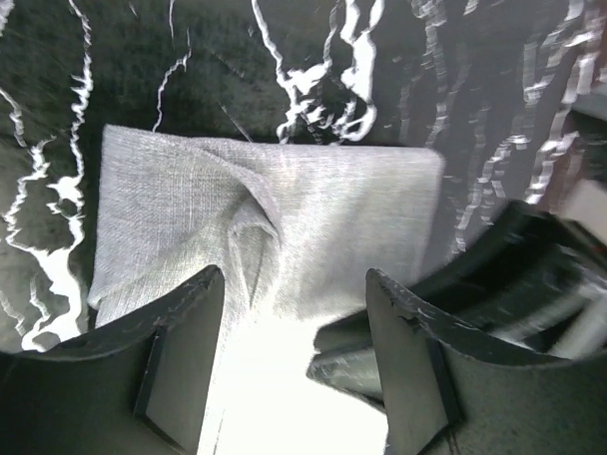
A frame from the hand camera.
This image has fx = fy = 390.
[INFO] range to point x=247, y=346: 199 millimetres
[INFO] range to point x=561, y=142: 302 millimetres
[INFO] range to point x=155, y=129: 152 millimetres
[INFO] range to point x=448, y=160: 243 millimetres
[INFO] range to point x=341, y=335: 192 millimetres
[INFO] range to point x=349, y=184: 189 millimetres
